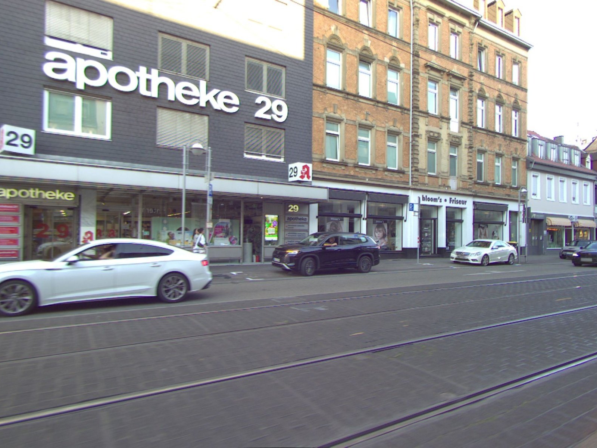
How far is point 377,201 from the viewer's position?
22843 millimetres

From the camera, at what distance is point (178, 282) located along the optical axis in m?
8.04

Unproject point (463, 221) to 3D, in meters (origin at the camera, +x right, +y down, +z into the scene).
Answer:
(11.56, -0.19, 26.09)

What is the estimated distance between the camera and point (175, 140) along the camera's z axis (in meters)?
15.4

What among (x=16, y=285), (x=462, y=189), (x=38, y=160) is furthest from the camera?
(x=462, y=189)

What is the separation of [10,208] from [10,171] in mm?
1967

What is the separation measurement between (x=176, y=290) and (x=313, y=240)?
882 centimetres

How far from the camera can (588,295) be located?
887cm

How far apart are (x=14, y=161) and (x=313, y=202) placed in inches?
497

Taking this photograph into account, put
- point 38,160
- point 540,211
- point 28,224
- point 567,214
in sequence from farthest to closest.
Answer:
point 567,214 > point 540,211 > point 28,224 > point 38,160

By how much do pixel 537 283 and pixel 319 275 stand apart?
6.76 m

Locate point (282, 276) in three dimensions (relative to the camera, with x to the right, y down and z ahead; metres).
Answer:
(-0.58, 1.78, 13.01)

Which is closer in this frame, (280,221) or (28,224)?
(28,224)

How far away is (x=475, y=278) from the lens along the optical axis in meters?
11.9

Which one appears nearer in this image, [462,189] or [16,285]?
[16,285]

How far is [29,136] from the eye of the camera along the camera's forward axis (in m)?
11.8

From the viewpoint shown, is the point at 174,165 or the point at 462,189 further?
the point at 462,189

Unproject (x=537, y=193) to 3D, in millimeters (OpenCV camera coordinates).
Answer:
(20364, -2528, 31999)

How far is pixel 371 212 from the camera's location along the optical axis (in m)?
23.7

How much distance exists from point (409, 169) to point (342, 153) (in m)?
5.37

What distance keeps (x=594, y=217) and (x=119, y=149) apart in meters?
42.7

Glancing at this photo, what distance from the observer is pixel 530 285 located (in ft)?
33.9

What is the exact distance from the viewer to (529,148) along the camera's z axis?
3334 cm
